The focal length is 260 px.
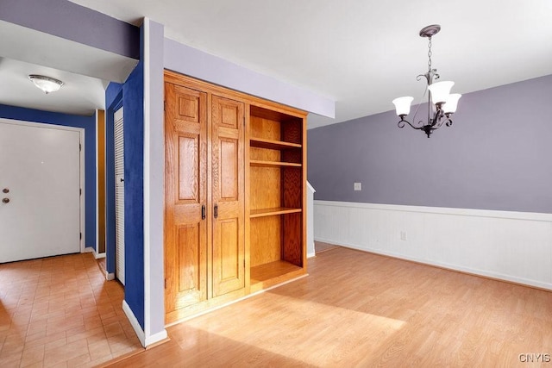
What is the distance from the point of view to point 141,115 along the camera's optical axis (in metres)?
1.92

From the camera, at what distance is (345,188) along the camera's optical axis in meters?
4.83

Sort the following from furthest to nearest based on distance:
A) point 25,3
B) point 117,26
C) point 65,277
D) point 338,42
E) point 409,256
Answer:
point 409,256 > point 65,277 > point 338,42 > point 117,26 > point 25,3

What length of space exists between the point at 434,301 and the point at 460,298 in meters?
0.32

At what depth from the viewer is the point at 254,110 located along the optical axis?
300 centimetres

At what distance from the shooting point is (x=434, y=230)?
3760 millimetres

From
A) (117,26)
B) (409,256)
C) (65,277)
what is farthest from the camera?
(409,256)

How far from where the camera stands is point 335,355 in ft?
5.93

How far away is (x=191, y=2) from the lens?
5.61 ft

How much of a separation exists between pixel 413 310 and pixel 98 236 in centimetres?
429

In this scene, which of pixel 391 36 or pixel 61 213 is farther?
pixel 61 213

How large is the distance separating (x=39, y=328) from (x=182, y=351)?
1.29 meters

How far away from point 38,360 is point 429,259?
438 cm

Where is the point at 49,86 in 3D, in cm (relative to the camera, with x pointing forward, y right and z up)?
(275, -241, 104)

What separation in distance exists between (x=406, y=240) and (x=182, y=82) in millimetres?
3791

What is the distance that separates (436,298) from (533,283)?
1.31m

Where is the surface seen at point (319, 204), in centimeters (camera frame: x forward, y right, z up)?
(521, 88, -42)

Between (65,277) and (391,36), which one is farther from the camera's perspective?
(65,277)

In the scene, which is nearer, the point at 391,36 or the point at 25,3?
the point at 25,3

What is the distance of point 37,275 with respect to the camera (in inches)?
129

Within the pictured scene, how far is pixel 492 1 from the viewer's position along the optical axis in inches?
66.8

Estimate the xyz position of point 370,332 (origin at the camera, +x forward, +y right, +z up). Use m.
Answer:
(2.09, 0.76, -1.20)

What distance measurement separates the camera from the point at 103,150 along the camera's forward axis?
3.85m
